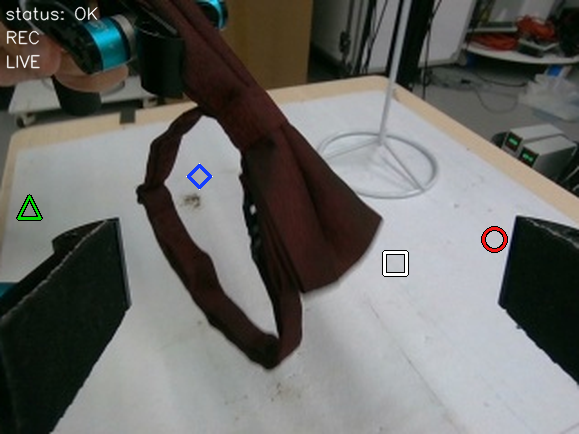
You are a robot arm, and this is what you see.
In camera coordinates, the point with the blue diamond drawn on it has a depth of 42 cm.
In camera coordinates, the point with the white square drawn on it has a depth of 34 cm.
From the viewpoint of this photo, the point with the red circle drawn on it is 37 cm away.
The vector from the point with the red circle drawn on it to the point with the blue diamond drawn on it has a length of 30 cm.
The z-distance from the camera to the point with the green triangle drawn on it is 37 cm.
